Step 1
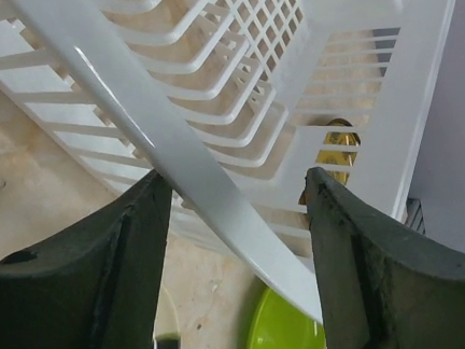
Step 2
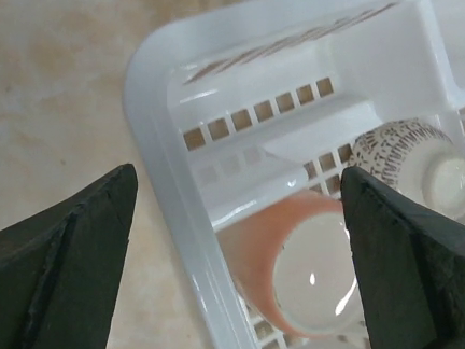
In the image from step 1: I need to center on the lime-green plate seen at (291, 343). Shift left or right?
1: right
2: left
1
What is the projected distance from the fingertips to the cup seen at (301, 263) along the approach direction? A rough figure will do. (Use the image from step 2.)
11 mm
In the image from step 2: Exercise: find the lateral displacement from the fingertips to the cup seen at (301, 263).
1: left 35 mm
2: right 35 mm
2
